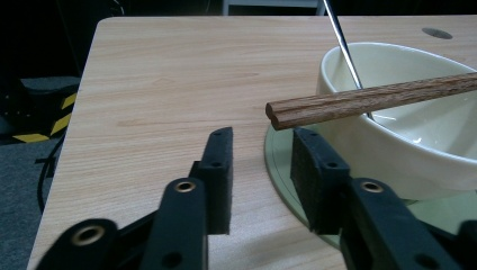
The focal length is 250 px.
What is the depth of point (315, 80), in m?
0.28
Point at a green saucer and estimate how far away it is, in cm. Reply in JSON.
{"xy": [442, 212], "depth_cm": 16.1}
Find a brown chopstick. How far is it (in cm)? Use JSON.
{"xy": [294, 113], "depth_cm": 8.9}
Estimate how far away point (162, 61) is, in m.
0.27
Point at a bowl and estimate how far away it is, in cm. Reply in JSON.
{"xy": [411, 150], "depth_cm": 11.0}
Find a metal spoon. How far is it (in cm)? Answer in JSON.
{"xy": [335, 23], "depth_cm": 17.3}
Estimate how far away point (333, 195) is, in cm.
7.4
